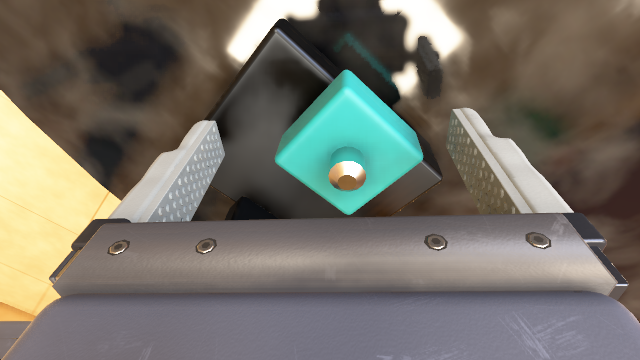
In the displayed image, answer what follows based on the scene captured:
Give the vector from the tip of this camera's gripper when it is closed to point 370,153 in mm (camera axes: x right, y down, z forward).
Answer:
(17, 11, -16)

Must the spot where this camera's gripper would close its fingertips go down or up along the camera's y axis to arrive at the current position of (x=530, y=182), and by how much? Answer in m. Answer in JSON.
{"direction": "down", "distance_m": 0.024}

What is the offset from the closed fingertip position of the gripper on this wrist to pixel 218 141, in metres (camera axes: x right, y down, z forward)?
(-0.056, 0.004, 0.001)

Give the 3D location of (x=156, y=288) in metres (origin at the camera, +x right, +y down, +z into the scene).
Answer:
(-0.033, 0.022, 0.067)

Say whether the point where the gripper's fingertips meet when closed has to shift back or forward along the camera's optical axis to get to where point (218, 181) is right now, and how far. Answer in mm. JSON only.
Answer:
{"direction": "forward", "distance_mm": 33}

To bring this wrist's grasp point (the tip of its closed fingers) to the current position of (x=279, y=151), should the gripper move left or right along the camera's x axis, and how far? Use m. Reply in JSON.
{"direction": "left", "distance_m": 0.024}

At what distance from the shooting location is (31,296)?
5.849ft

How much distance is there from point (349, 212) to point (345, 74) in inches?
2.64

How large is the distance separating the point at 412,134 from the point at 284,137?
6.2cm

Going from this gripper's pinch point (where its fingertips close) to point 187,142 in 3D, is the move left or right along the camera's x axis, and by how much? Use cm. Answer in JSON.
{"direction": "left", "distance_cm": 6.3}

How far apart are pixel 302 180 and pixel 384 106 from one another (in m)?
0.051

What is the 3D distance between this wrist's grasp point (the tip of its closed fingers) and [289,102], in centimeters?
2.6

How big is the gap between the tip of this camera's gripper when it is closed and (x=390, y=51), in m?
0.051

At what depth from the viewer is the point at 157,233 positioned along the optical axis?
79 mm

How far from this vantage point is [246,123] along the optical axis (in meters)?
0.171

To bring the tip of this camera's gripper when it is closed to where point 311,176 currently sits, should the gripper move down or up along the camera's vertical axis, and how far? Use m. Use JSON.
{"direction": "down", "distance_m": 0.021}

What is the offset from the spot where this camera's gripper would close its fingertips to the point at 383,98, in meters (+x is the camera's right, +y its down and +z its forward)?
(0.029, -0.022, 0.019)

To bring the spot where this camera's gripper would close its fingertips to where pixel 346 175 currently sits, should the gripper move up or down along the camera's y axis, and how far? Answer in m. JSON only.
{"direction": "down", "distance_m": 0.021}

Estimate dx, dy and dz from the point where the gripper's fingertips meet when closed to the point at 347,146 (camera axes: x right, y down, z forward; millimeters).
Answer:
(7, 8, -17)

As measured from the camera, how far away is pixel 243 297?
0.205 ft
